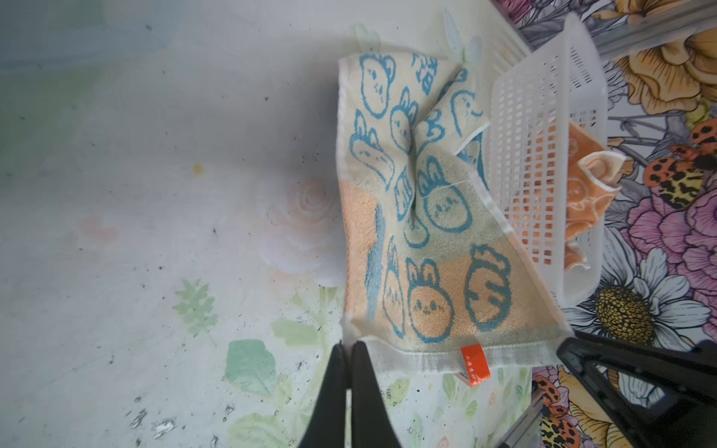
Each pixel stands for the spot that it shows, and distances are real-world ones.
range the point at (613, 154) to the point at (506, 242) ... 41.8 cm.
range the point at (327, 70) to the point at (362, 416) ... 23.0 cm.
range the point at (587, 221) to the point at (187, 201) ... 59.0 cm.
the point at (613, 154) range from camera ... 41.3 cm.
